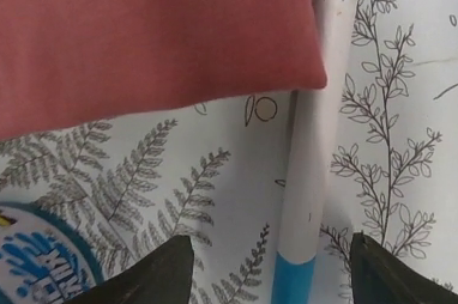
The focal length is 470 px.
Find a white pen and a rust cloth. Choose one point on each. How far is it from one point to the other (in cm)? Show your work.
White pen: pixel (305, 150), depth ≈ 14.4 cm
Rust cloth: pixel (95, 0), depth ≈ 12.3 cm
Difference in the image plane ≈ 6.8 cm
Depth difference = 14.4 - 12.3 = 2.1 cm
Distance = sqrt(difference in the image plane^2 + depth difference^2) = sqrt(6.8^2 + 2.1^2) = 7.1 cm
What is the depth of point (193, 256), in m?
0.154
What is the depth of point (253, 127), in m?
0.150
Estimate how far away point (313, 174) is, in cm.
14.6
